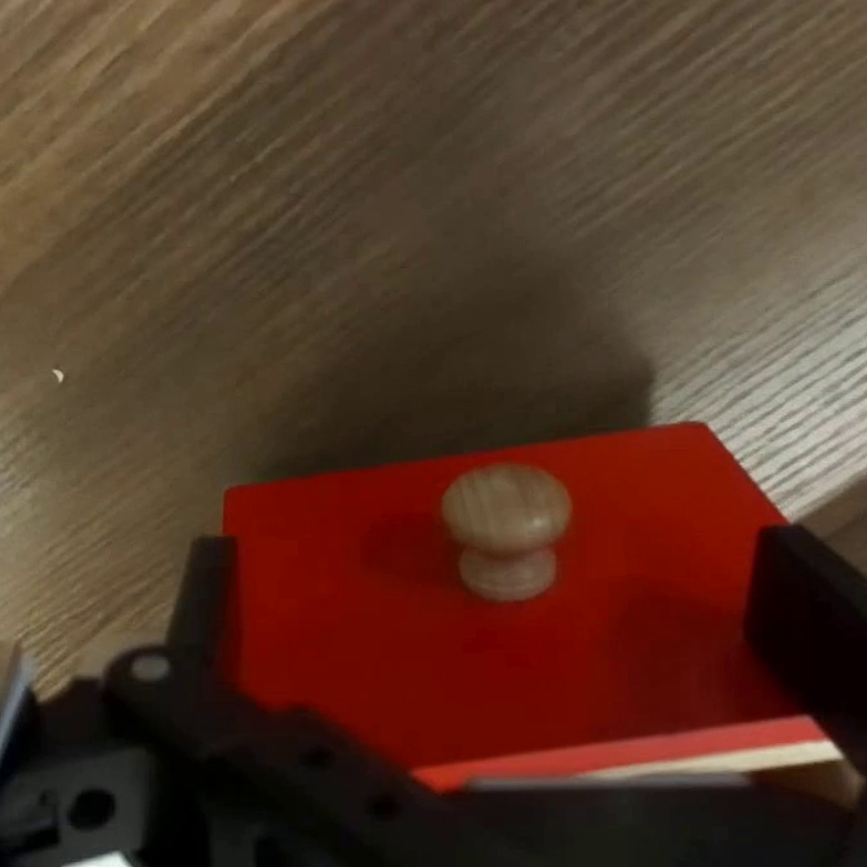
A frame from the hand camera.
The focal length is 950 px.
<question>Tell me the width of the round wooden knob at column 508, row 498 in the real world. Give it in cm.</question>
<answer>2.0</answer>
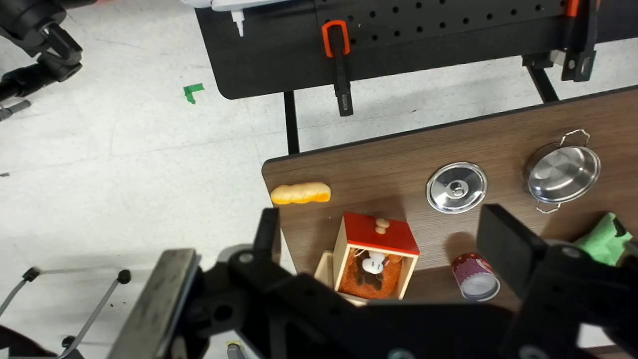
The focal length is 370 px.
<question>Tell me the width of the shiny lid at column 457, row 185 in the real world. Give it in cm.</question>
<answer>9.5</answer>
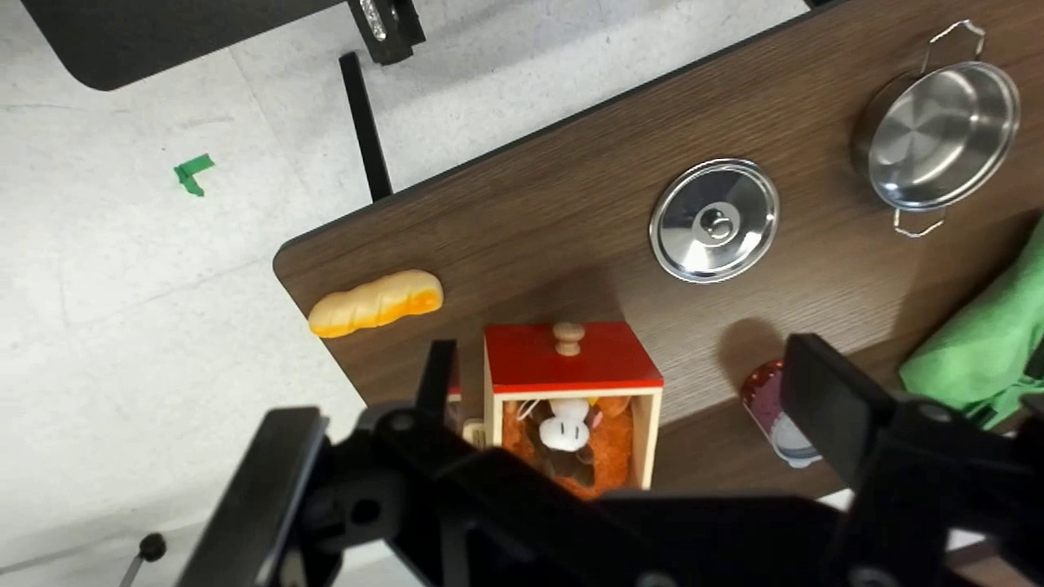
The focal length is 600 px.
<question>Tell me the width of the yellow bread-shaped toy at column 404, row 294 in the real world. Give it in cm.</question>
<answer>3.3</answer>
